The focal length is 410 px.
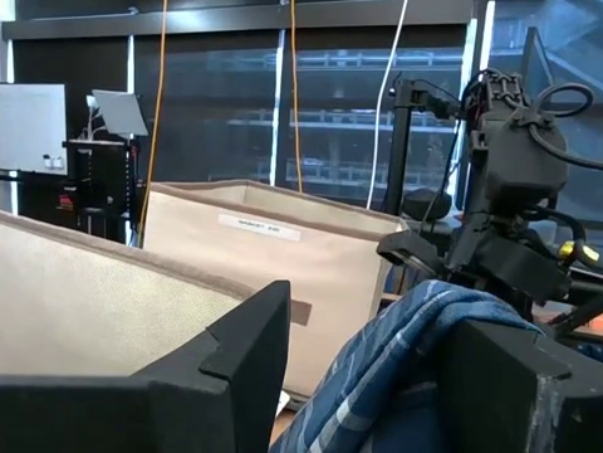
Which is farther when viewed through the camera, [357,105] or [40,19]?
[40,19]

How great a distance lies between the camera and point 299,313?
0.464m

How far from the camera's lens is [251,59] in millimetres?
3123

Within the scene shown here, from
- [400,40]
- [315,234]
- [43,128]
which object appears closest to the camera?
[315,234]

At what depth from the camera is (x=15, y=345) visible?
0.300m

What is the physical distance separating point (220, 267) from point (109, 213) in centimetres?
277.7

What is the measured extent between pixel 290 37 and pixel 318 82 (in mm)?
393

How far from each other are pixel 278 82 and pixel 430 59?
43.61 inches

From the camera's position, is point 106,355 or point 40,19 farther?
point 40,19

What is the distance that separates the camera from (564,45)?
262.9cm

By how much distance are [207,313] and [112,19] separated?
3822 millimetres

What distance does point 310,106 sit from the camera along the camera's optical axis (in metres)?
3.065

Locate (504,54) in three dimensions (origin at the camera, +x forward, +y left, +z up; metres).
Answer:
(2.720, -1.375, 1.162)

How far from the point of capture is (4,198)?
344.5 centimetres

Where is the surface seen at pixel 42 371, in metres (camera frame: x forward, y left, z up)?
(0.290, 0.185, -0.104)

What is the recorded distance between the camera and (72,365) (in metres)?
0.280

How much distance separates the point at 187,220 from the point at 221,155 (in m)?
2.899

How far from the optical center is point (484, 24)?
2.664 meters

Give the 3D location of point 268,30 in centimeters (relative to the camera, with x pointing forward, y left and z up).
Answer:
(306.8, 25.0, 146.8)

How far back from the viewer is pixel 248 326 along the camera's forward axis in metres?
0.078

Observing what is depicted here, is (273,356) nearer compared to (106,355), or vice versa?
(273,356)

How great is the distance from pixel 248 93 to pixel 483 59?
1695mm

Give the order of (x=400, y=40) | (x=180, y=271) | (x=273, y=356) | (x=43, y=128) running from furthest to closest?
(x=43, y=128) > (x=400, y=40) > (x=180, y=271) > (x=273, y=356)
